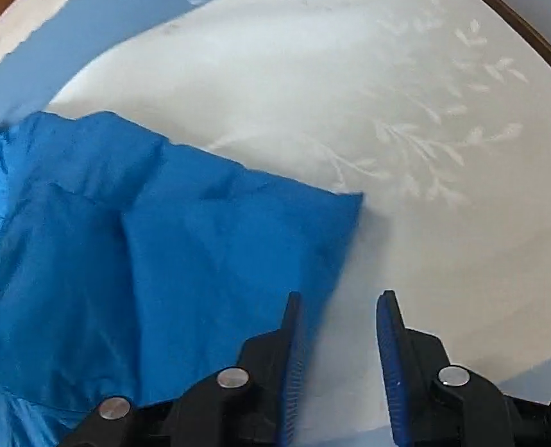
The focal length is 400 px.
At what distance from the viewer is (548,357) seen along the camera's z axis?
0.391 feet

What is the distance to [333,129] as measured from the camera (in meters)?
0.20

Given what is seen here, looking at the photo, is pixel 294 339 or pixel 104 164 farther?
pixel 104 164

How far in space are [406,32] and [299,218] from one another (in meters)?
0.13

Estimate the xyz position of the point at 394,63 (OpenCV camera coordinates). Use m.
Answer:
(0.065, -0.090, 0.200)

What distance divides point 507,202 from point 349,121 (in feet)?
0.29

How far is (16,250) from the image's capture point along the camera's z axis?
8.22 inches

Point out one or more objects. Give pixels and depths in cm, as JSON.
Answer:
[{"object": "bed", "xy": [467, 182], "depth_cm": 15.9}]

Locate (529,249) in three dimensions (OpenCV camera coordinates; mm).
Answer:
(104, 12, 137)

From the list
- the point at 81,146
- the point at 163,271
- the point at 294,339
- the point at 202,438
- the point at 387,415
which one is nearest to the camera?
the point at 202,438

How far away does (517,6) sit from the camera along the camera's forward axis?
839 mm

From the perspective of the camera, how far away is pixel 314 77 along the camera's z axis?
21.8 centimetres

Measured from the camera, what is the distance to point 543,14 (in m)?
0.73

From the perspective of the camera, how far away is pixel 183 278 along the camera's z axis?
187mm

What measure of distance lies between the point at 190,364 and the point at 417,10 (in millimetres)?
239

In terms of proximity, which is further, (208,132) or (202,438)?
(208,132)

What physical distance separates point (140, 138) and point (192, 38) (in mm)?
109

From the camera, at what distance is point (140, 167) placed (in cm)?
22.7
